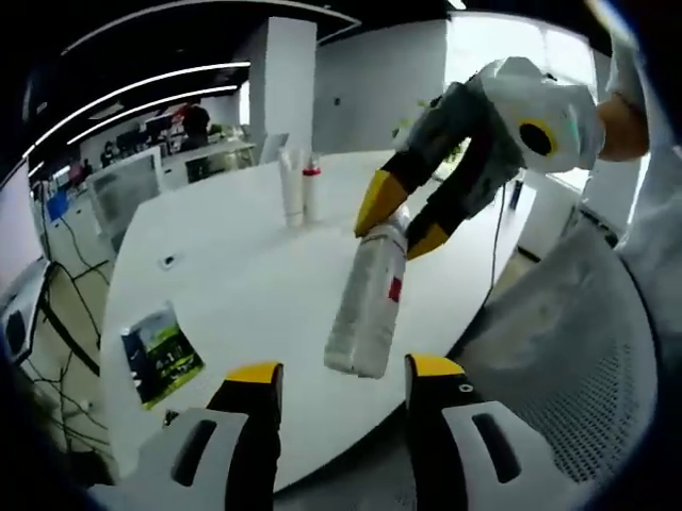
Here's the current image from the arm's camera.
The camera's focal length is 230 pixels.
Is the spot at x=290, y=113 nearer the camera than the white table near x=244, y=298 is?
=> No
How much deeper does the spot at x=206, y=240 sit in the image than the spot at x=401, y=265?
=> 316 millimeters
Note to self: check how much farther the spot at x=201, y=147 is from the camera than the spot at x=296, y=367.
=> 2491 millimeters
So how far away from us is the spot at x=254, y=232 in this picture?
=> 487 millimeters
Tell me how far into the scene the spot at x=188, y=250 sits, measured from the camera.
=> 415 millimeters
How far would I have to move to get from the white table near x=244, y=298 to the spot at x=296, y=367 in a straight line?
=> 145 millimeters
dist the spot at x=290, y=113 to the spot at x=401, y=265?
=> 3065 millimeters
